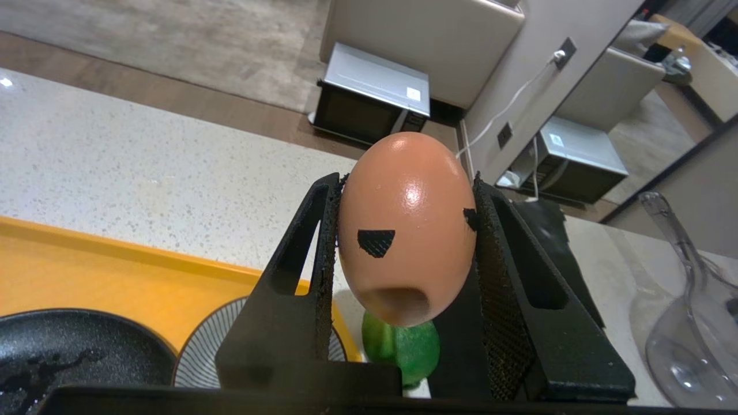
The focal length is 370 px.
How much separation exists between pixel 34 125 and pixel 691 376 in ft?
2.376

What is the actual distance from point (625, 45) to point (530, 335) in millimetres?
2223

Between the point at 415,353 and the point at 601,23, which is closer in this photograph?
the point at 415,353

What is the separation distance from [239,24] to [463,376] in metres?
2.212

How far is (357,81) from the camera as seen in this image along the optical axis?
1585 mm

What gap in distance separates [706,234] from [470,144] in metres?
1.193

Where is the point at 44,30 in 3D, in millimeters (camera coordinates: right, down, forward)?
(-1395, -757, 1575)

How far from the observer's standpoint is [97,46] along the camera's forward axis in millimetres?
1609

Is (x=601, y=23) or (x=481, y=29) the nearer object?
(x=601, y=23)

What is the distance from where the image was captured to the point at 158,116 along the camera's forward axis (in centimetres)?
43.8

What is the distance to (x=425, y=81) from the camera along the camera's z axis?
176.9 centimetres

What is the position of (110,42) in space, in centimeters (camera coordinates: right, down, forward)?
(-116.9, -74.0, 164.9)

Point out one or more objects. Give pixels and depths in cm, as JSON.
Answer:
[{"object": "egg", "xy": [406, 227], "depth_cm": 9.2}]

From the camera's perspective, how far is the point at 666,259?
577mm

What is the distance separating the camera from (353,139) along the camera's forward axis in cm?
173.1

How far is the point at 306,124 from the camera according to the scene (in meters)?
1.720

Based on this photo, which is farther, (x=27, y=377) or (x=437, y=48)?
(x=437, y=48)

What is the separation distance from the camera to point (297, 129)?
66.05 inches
